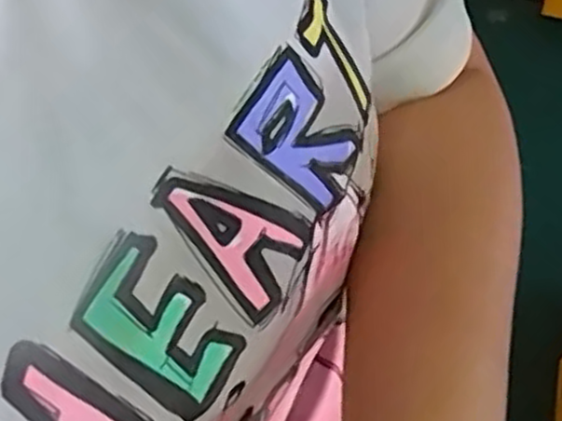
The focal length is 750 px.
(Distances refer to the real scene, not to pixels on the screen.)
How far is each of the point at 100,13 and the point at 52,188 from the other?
4.9 cm

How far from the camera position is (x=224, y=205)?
0.222 meters

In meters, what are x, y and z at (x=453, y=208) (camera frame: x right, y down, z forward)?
(0.069, -0.001, 0.295)

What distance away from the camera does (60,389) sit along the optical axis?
201mm

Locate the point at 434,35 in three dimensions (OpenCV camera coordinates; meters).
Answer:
(0.069, -0.078, 0.326)

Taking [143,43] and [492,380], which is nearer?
[143,43]

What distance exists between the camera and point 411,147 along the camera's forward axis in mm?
312

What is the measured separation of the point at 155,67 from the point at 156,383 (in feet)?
0.283

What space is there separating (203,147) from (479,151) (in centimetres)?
14.5

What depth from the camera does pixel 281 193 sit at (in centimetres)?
22.6

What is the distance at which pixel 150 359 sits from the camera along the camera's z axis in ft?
0.699

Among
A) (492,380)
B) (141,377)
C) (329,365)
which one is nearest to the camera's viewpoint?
(141,377)

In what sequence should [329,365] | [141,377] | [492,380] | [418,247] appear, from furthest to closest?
[329,365] → [418,247] → [492,380] → [141,377]

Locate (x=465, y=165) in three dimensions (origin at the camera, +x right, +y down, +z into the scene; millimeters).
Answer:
(78, -19, 308)

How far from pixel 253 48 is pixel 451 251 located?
4.62 inches

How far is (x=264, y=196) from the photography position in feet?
0.734

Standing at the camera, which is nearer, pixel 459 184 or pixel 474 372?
pixel 474 372

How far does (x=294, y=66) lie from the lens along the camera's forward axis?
22.5cm

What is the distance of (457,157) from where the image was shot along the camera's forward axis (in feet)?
1.018

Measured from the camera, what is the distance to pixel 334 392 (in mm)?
405

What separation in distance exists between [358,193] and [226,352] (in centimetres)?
7.1

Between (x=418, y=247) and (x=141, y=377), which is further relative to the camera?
(x=418, y=247)
